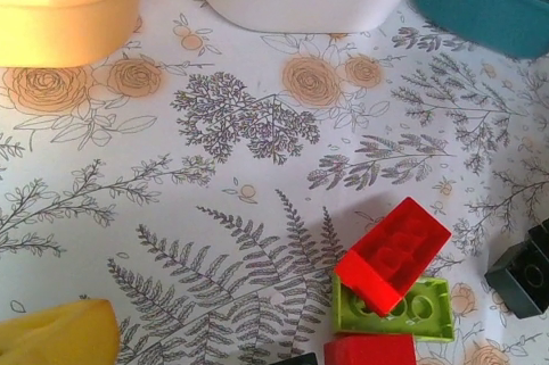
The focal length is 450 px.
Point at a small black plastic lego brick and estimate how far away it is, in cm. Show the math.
Location: (523, 274)
Endpoints: (503, 301), (548, 260)
Size in pixels = sqrt((548 - 503)^2 + (301 - 260)^2) = 61 px
True size: about 3.5 cm
Depth = focal length * true size / size in pixels = 450 * 3.5 / 61 = 25.8 cm
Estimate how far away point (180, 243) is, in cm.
21.3
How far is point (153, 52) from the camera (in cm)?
25.7
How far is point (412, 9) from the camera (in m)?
0.36
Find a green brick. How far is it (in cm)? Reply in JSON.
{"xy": [422, 316], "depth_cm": 23.0}
